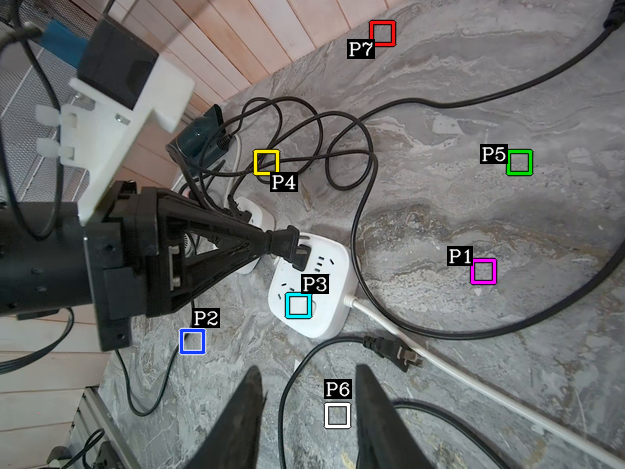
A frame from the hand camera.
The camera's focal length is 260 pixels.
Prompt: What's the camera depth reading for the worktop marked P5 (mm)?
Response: approx. 227mm

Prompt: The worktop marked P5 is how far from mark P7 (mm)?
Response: approx. 282mm

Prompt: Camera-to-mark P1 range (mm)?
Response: approx. 219mm

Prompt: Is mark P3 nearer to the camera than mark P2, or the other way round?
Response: mark P3

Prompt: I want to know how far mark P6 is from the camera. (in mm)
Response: approx. 256mm

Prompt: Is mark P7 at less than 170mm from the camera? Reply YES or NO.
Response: NO

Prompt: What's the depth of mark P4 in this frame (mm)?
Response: approx. 467mm

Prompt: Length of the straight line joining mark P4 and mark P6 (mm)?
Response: approx. 370mm

